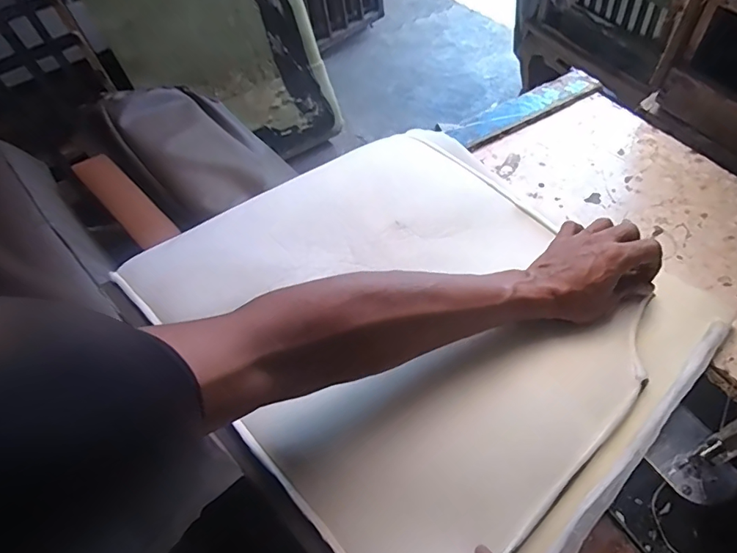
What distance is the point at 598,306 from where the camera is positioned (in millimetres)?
431

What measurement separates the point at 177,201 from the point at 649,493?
115.7cm

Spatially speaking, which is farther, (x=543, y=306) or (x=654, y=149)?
(x=654, y=149)

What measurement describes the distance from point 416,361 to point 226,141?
3.254ft

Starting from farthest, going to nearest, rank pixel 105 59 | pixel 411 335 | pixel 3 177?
pixel 105 59
pixel 3 177
pixel 411 335

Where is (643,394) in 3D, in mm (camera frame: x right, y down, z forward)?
(246, 105, 399)

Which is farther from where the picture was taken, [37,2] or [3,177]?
[37,2]

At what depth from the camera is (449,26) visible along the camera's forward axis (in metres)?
2.436

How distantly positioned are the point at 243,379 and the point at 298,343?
0.042m

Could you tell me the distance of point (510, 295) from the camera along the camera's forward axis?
1.300ft

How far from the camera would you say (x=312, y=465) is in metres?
0.387

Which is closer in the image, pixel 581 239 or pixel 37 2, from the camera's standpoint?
pixel 581 239

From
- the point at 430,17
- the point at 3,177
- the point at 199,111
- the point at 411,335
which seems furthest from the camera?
the point at 430,17

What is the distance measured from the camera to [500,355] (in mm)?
423

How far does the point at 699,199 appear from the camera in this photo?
54.9 cm

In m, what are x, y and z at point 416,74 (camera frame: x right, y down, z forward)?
(0.217, -0.876, 2.107)

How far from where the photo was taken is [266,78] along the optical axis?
5.015 ft

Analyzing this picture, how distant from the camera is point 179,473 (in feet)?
3.351

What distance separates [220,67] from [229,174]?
0.480 meters

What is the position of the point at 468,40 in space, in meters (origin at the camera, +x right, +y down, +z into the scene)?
(0.500, -1.156, 2.364)

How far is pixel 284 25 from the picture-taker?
5.020 ft

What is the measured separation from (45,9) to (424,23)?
5.578 ft

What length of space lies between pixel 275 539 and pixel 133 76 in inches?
54.11
